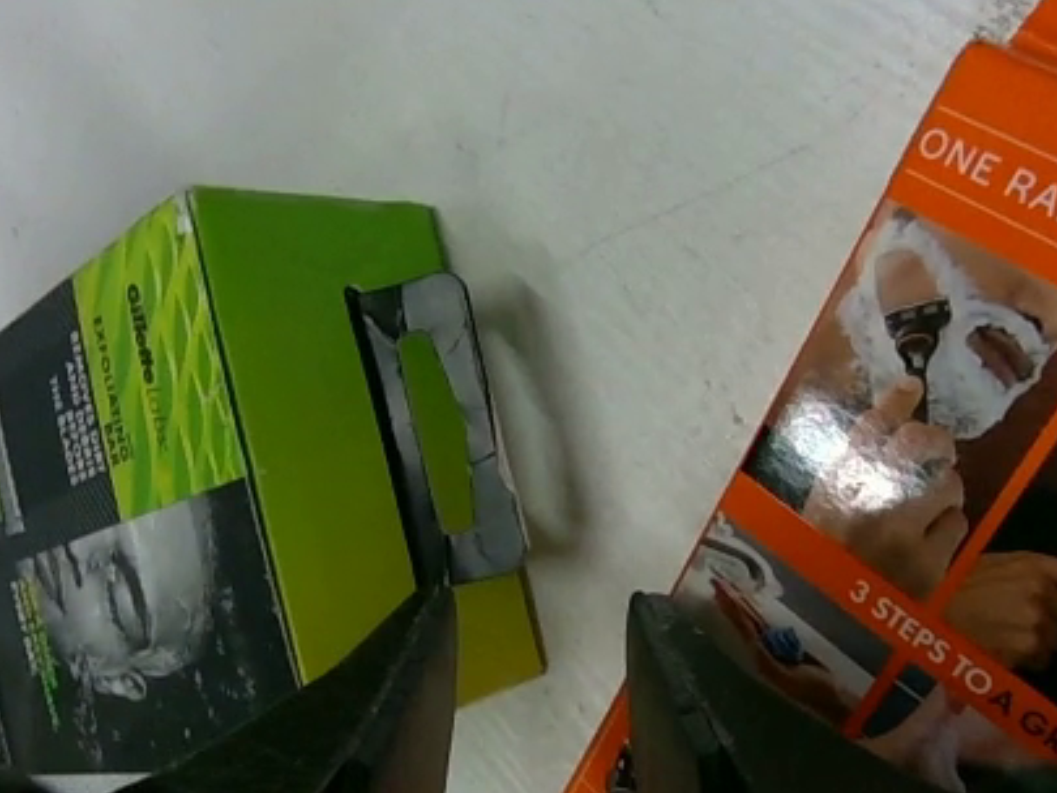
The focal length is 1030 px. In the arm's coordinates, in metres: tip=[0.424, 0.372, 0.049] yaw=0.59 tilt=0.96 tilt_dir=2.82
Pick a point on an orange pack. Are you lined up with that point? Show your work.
Orange pack: pixel (1050, 512)
Where the gripper would land if it went straight down: (669, 546)
Offset right in the picture ≈ 0.066 m
Offset up in the picture ≈ 0.020 m
Picture right, in the arm's axes = (cos(yaw), sin(yaw)) = (cos(0.59), sin(0.59)) = (0.831, 0.556)
Picture up, in the arm's axes = (-sin(yaw), cos(yaw)) = (-0.556, 0.831)
Move = offset right × picture right + offset up × picture up = 0.066 × (0.831, 0.556) + 0.020 × (-0.556, 0.831) = (0.044, 0.053) m
Target = tip + move = (0.424, 0.372) + (0.044, 0.053) = (0.468, 0.425) m
Length of the move = √(0.044² + 0.053²) = 0.069 m
Lined up (within 0.02 m)? 0.069 ≥ 0.02, so no
